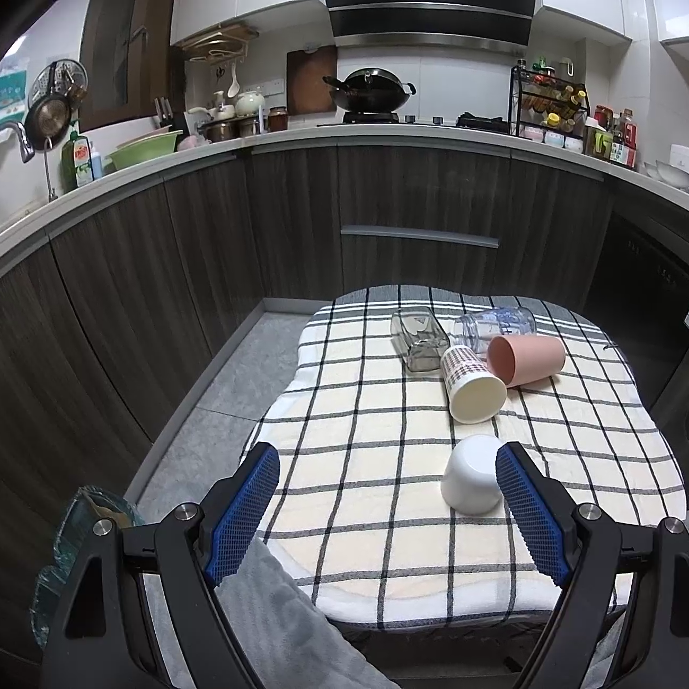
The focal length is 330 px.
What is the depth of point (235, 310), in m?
1.183
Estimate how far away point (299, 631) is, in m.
0.189
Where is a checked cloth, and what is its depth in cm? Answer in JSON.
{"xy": [357, 520], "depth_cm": 29.6}
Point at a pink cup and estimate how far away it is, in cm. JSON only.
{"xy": [519, 360], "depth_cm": 40.2}
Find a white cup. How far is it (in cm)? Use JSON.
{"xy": [477, 393], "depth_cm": 37.1}
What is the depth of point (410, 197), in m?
1.042
